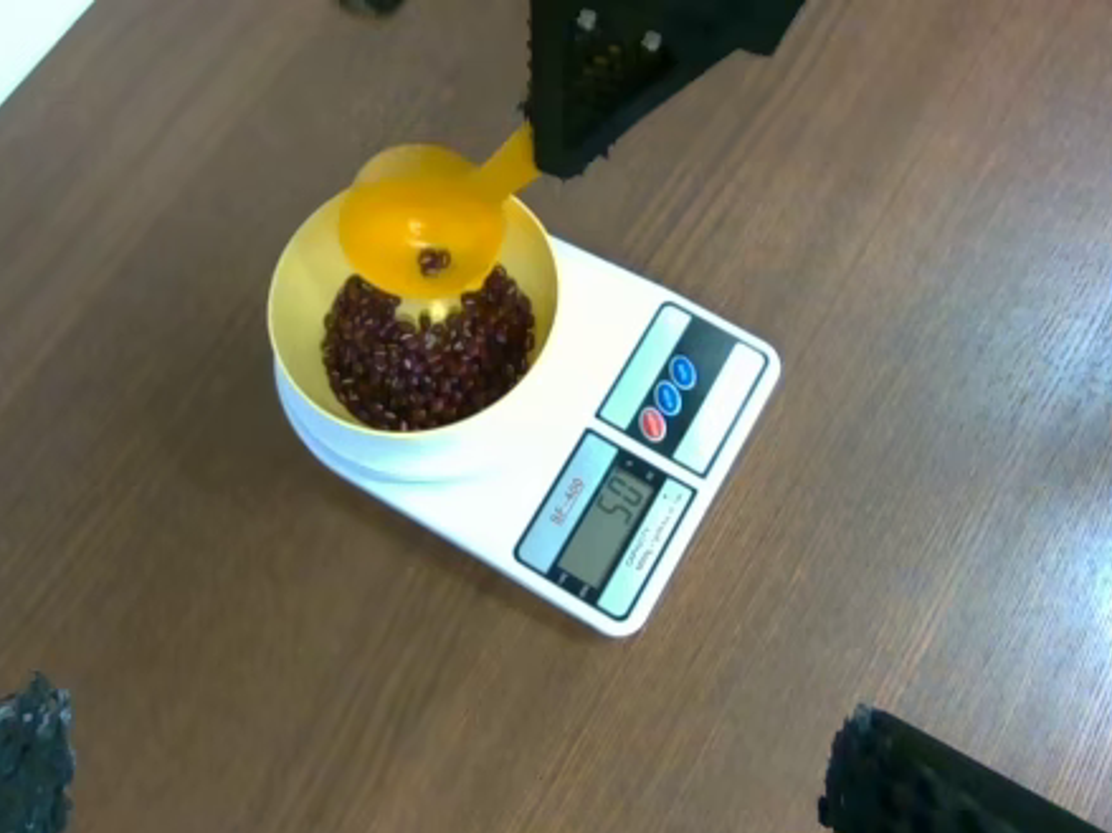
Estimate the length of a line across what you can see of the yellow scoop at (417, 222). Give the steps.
True span ≈ 6.6 cm
Endpoints: (339, 238), (504, 205)
Span in the image = √((504 − 339)² + (238 − 205)²) = 168 px
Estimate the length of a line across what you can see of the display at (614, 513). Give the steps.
True span ≈ 5.0 cm
Endpoints: (578, 576), (635, 478)
Span in the image = √((635 − 578)² + (576 − 478)²) = 113 px
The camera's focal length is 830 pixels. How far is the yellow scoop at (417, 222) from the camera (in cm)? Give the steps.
Distance = focal length × true span ÷ span in the image = 830 × 6.6 ÷ 168 = 32.6 cm
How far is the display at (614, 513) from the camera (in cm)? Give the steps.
Distance = focal length × true span ÷ span in the image = 830 × 5.0 ÷ 113 = 36.7 cm
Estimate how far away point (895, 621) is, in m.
0.348
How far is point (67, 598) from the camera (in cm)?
39.6
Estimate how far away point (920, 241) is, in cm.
40.3
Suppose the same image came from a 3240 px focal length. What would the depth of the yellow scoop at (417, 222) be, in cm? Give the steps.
Distance = focal length × true span ÷ span in the image = 3240 × 6.6 ÷ 168 = 127.3 cm
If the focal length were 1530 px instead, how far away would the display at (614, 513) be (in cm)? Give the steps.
Distance = focal length × true span ÷ span in the image = 1530 × 5.0 ÷ 113 = 67.7 cm
